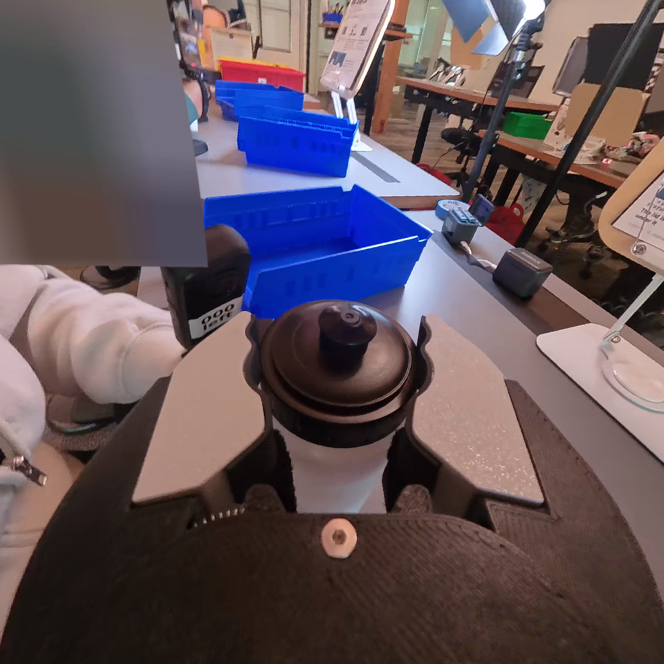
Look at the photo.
### How far back from the lens is the open blue plastic bin at (x=329, y=243)? [centimetres] Leave out the unit.
59.9

### How much farther into the scene does the spot at (x=412, y=88) lie than the ribbed black screw lid at (x=337, y=377)? [centimetres] Leave out the unit.
249.5

### How far back from the lens is the spot at (x=363, y=427)? [centimetres] Leave out the unit.
10.2

### The spot at (x=456, y=2) farther than the spot at (x=519, y=467) by? [centimetres] Leave out the unit.
66.3

### depth from camera for the spot at (x=65, y=504)
[centimetres] Leave out the unit.
5.9

### Estimate depth: the spot at (x=617, y=396). [centimetres] Leave out the unit.
38.1

### How far does the camera sit from the spot at (x=96, y=273)? [centimetres] Leave out the unit.
153.8

### Please estimate how far the ribbed black screw lid at (x=337, y=377) lies from the open blue plastic bin at (x=329, y=243). [centimetres] Leave out the unit.
52.9

